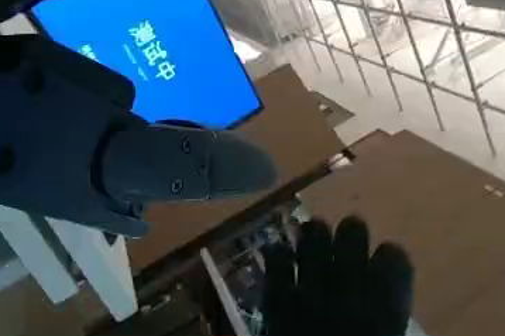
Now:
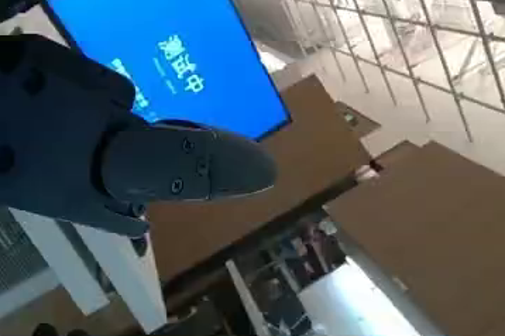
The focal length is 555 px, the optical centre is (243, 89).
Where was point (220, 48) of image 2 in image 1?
[193, 35]
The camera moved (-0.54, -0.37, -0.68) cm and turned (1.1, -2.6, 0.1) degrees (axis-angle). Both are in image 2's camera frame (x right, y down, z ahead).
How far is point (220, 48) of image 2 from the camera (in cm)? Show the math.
In image 1: (193, 35)
Lens distortion: small
Without the rotation = (193, 35) rotated by (-1.1, 2.6, -0.1) degrees = (218, 46)
Disparity in x = 218 - 220 = -2 px, too small to triangulate
Depth ≈ 122.4 cm
